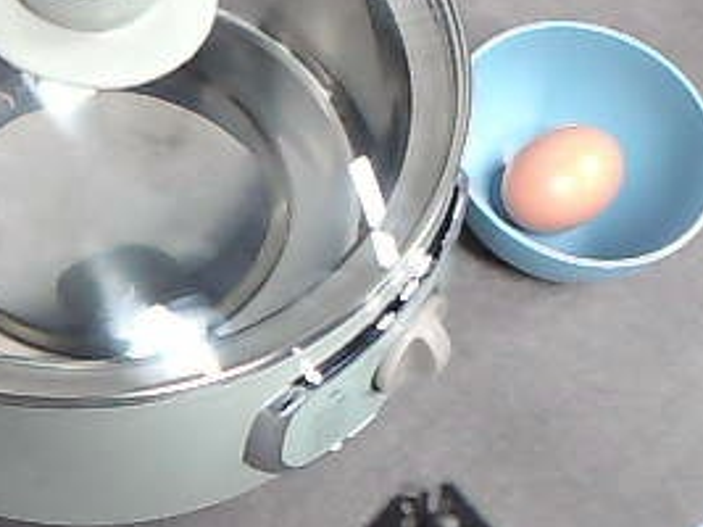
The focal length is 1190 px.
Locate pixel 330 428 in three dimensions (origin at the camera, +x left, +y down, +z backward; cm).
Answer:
(0.7, 5.5, -40.0)

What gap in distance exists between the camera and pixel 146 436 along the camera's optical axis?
1.142 ft

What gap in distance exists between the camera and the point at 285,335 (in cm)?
34.8

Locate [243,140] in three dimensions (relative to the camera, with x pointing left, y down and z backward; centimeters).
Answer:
(4.3, -5.0, -48.8)

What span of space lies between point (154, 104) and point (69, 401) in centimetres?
18.3

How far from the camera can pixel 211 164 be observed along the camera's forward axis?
482 millimetres

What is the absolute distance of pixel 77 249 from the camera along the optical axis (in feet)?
1.486

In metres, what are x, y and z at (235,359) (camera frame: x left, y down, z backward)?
(0.033, 0.027, -0.342)

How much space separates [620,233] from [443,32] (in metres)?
0.146

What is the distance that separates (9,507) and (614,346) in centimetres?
25.5

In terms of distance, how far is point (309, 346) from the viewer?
35.0 centimetres

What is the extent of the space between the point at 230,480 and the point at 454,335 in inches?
5.45

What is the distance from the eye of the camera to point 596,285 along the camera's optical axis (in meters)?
0.524

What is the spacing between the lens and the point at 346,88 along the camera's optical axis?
1.539 feet

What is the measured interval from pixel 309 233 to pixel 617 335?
147 mm

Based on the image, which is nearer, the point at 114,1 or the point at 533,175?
the point at 114,1

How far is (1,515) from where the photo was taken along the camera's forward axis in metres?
0.411

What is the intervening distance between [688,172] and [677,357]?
0.262ft

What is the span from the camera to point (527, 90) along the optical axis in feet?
1.747
